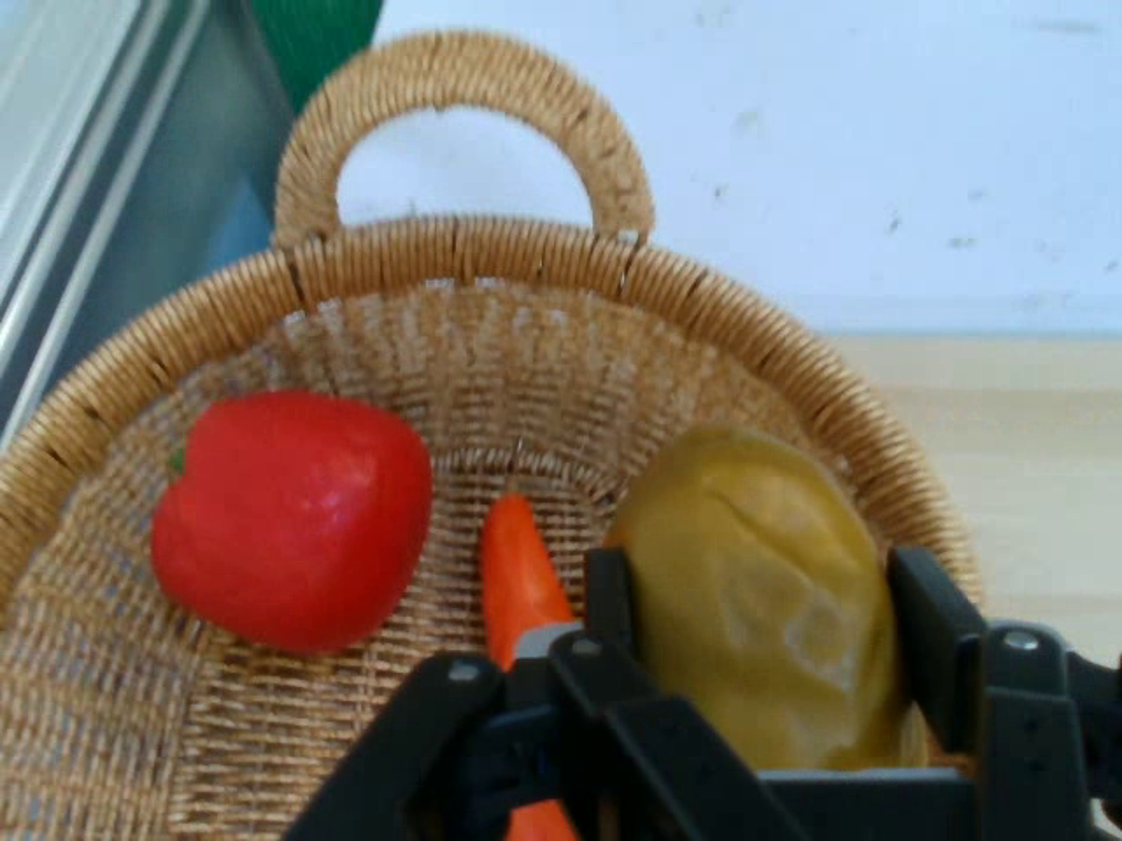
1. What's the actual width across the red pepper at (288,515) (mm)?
70
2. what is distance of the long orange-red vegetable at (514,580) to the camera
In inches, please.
12.0
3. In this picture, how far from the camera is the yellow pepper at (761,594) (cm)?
16.7
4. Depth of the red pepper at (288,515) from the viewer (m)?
0.278
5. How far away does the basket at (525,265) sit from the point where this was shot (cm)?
31.8
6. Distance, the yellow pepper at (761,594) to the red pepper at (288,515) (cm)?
15.2
